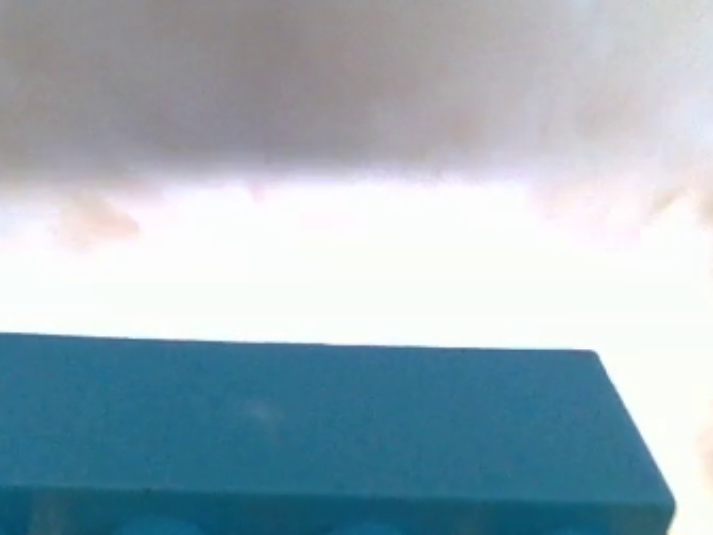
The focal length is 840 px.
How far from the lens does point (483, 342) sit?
0.463ft

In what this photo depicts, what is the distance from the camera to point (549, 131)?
0.126 m

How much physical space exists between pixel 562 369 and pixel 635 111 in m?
0.060

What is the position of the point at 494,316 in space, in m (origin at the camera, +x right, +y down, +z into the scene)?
(0.022, 0.008, 0.139)

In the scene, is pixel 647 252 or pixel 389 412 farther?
pixel 647 252

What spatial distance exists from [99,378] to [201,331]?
0.189 ft

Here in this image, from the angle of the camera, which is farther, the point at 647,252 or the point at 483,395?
the point at 647,252

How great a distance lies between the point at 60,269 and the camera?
0.122 meters

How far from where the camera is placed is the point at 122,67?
0.363ft

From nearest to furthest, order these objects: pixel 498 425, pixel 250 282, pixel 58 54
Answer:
pixel 498 425, pixel 58 54, pixel 250 282

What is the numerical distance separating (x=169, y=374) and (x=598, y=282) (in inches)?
3.36

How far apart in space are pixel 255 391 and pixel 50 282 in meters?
0.061

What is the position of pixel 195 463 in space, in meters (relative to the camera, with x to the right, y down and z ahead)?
(-0.013, 0.016, 0.066)

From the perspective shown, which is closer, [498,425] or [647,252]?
[498,425]

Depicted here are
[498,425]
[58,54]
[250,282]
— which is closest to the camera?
[498,425]

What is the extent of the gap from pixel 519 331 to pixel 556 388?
0.062m

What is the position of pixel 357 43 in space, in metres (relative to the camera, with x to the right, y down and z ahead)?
(0.000, -0.031, 0.115)

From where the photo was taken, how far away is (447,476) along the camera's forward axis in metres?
0.068

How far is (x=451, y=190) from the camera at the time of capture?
128 mm

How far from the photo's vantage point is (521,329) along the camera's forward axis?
141mm

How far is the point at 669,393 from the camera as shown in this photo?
6.01 inches

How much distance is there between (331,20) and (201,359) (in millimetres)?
56

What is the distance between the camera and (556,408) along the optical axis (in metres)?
0.077
